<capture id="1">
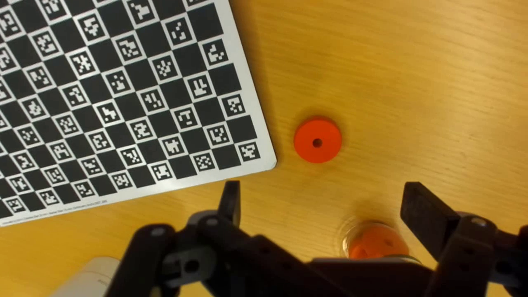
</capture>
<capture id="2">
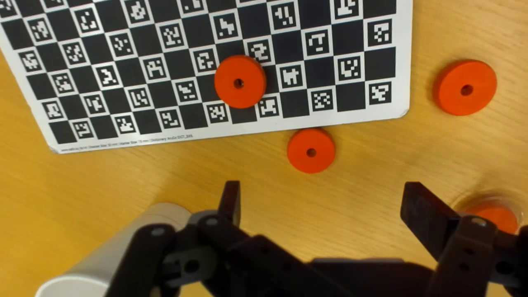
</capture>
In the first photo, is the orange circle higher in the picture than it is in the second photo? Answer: No.
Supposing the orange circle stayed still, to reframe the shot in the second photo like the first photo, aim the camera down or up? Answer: Up.
